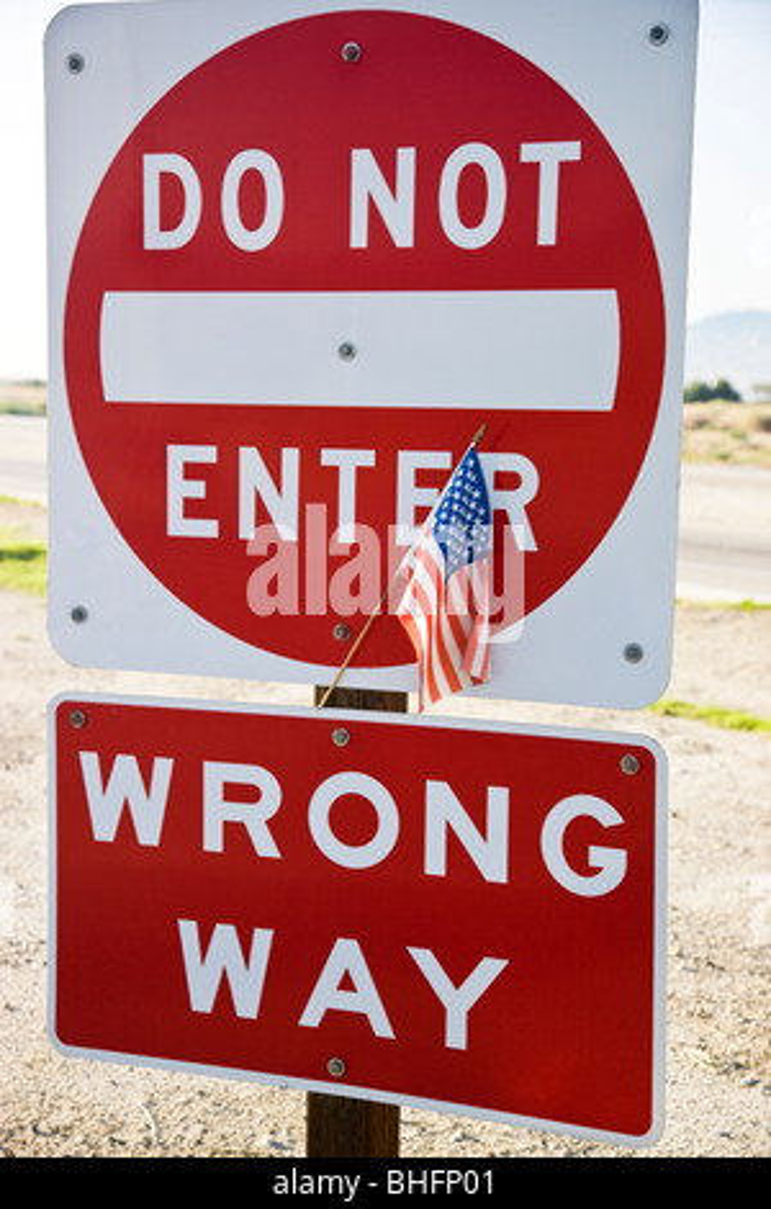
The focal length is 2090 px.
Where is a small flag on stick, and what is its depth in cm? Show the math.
Pixel: (451, 587)
Edge pixels: (440, 698), (479, 433)
Apparent size = sqrt((479 - 440)**2 + (698 - 433)**2) = 268 px
Actual size ~ 29.8 cm
Depth = focal length * actual size / apparent size = 2090 * 29.8 / 268 = 232.4 cm
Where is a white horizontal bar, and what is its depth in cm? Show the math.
Pixel: (379, 338)
Edge pixels: (101, 348), (615, 348)
Apparent size = 615 - 101 = 514 px
Actual size ~ 58.5 cm
Depth = focal length * actual size / apparent size = 2090 * 58.5 / 514 = 237.9 cm
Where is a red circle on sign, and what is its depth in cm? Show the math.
Pixel: (317, 255)
Edge pixels: (230, 631), (466, 29)
Apparent size = sqrt((466 - 230)**2 + (631 - 29)**2) = 647 px
Actual size ~ 74.1 cm
Depth = focal length * actual size / apparent size = 2090 * 74.1 / 647 = 239.4 cm
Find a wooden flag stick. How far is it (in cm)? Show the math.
Pixel: (379, 608)
Edge pixels: (319, 708), (484, 425)
Apparent size = sqrt((484 - 319)**2 + (708 - 425)**2) = 328 px
Actual size ~ 37.1 cm
Depth = focal length * actual size / apparent size = 2090 * 37.1 / 328 = 236.4 cm
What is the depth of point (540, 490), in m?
2.35
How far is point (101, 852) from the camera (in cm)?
253.6
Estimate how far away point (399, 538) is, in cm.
239.4
